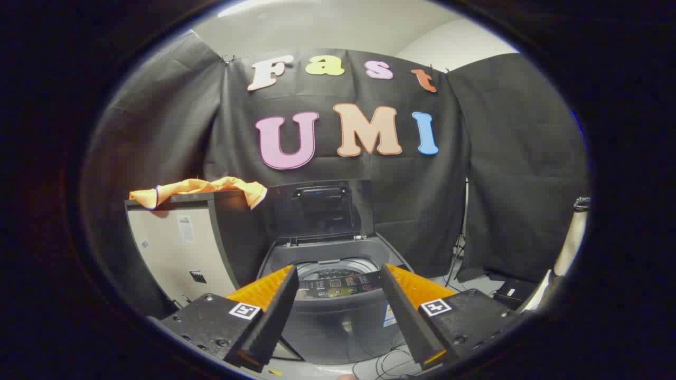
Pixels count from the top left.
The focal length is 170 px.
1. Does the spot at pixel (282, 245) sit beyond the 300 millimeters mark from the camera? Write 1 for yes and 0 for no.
1
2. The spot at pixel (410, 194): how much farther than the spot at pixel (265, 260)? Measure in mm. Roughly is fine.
approximately 431 millimeters
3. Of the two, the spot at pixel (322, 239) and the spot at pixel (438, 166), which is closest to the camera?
the spot at pixel (322, 239)
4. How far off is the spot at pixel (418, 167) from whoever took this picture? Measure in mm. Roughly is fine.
approximately 846 millimeters
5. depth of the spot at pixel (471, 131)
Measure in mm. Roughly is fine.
approximately 831 millimeters
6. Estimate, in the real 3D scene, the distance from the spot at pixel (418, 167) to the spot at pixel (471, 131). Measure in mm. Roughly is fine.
approximately 560 millimeters
